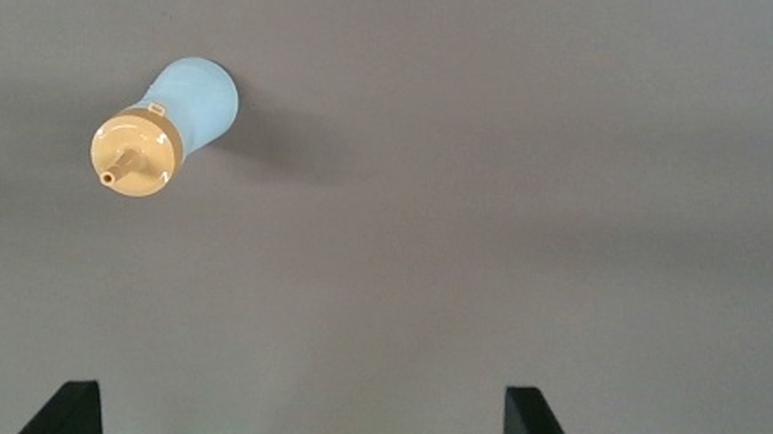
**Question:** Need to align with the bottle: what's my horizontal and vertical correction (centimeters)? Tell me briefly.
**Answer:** About 10.0cm left and 5.5cm up.

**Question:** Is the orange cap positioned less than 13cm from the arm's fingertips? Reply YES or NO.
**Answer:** NO.

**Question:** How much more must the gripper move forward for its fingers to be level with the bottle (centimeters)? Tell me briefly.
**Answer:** 32.5cm ahead.

